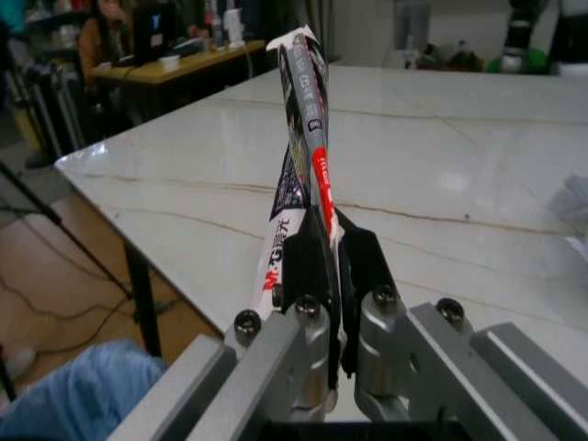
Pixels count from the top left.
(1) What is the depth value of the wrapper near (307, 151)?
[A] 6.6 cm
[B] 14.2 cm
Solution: [B]
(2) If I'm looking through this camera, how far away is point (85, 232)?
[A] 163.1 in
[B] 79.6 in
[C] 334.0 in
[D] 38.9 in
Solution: [B]
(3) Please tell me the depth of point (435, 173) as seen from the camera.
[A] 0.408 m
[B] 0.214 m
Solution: [A]
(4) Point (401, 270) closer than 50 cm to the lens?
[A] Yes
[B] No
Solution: [A]
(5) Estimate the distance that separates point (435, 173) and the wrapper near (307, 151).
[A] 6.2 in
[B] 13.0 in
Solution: [B]
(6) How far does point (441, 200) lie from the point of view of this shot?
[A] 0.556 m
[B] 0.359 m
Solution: [B]
